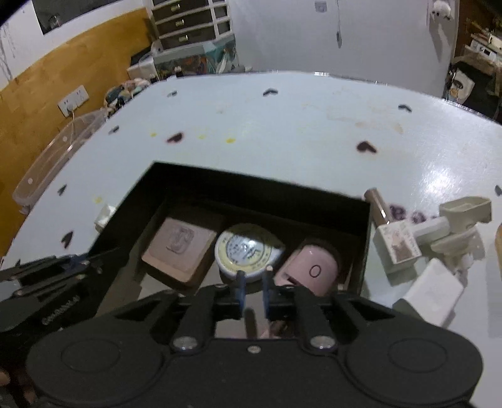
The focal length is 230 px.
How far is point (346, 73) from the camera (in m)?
0.946
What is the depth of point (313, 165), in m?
0.268
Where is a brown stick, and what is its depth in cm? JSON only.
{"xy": [378, 205], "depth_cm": 20.4}
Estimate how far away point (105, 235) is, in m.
0.170
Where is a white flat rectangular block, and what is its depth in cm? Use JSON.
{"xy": [435, 293], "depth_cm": 13.4}
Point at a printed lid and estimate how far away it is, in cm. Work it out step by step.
Pixel: (246, 251)
Endpoints: (223, 273), (266, 230)
Size in pixels = √((266 − 223)² + (273 − 230)²) = 61 px
Actual size ≈ 5.2 cm
Depth = focal length × actual size / size in pixels = 230 × 5.2 / 61 = 19.6 cm
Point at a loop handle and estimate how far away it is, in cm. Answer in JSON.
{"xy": [311, 267], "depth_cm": 17.3}
